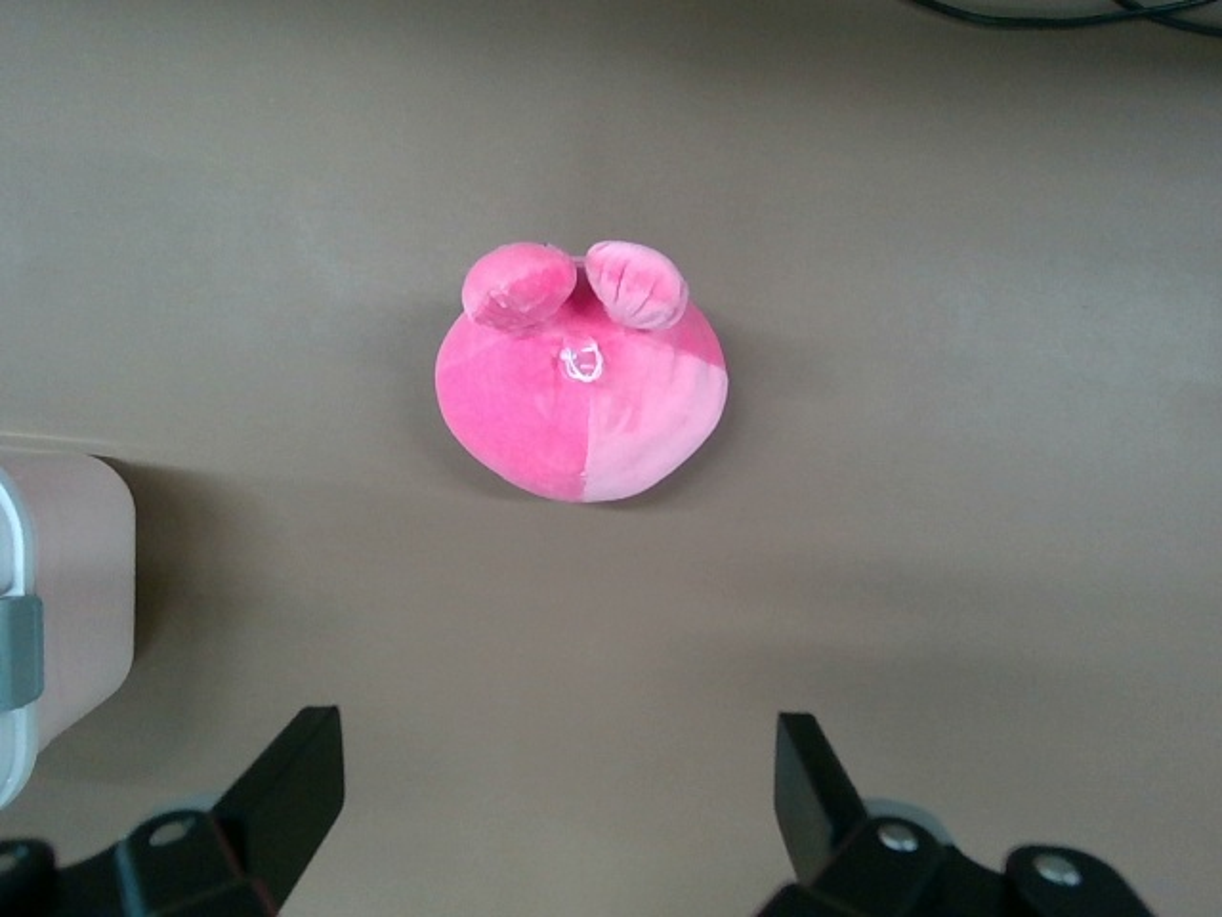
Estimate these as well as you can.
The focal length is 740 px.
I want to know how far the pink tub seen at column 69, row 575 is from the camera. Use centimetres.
The pink tub seen at column 69, row 575 sits about 46.8 cm away.
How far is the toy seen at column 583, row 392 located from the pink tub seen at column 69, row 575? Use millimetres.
Somewhere around 356 mm.
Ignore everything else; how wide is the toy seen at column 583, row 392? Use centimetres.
It's about 18.4 cm across.
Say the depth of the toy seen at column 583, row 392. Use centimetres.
It's roughly 40.3 cm from the lens.
